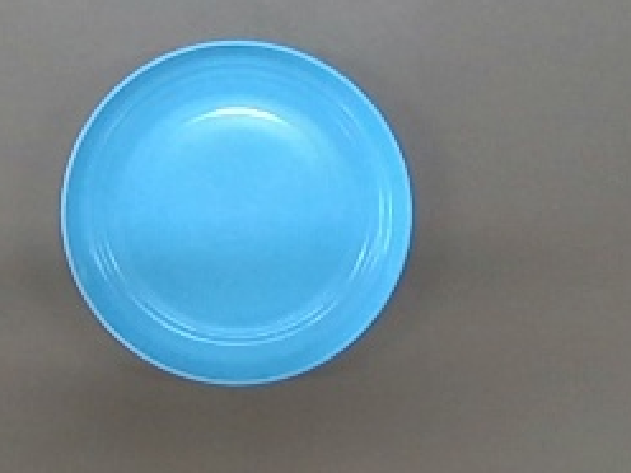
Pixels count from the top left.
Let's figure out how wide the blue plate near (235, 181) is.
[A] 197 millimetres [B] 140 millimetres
A
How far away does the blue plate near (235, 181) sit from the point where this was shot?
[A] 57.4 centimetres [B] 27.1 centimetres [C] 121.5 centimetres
A
